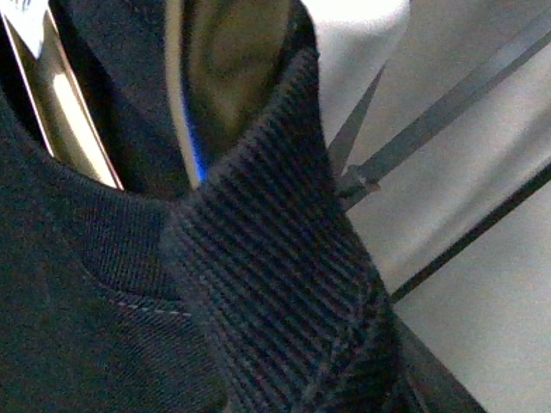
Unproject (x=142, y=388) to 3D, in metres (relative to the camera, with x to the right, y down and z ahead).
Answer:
(-0.022, 0.031, 0.094)

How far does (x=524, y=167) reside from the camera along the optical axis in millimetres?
1026

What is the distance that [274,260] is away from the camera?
0.06m

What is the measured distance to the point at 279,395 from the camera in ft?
0.20

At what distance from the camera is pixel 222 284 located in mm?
61

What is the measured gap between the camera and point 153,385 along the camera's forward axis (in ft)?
0.30

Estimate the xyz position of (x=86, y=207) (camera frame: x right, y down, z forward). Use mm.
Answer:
(-32, 0, 95)

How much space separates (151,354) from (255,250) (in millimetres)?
41

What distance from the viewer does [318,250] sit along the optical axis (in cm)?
6.4

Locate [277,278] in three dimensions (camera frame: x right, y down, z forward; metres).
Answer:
(0.000, 0.008, 0.062)

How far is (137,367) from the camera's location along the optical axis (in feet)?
0.31

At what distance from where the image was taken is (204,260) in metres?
0.06

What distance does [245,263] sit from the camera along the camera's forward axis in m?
0.06

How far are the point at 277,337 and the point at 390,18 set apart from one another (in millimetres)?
230
